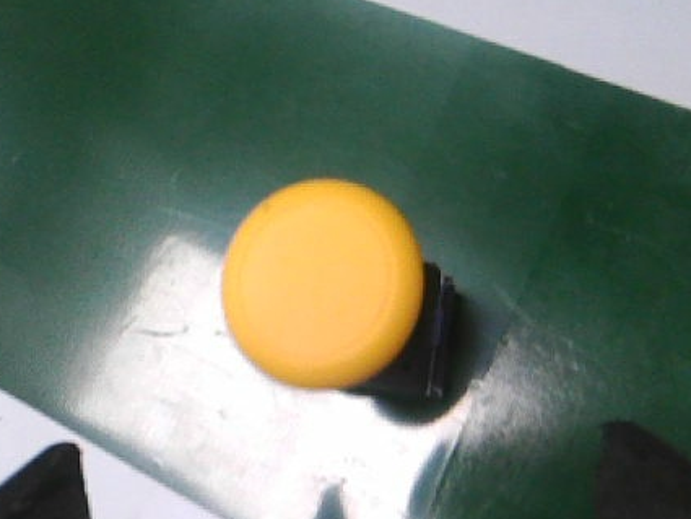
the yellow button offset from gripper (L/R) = Left 0.5 centimetres
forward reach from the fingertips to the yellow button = 3.4 centimetres
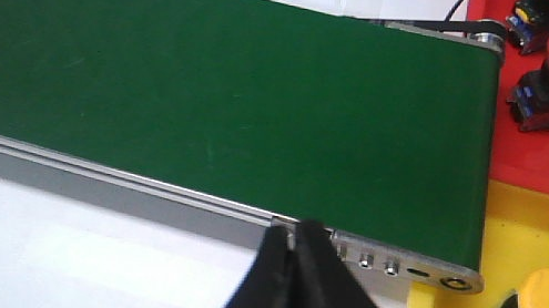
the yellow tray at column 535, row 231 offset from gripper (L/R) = Right 15.7 centimetres
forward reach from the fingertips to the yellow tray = 21.7 centimetres
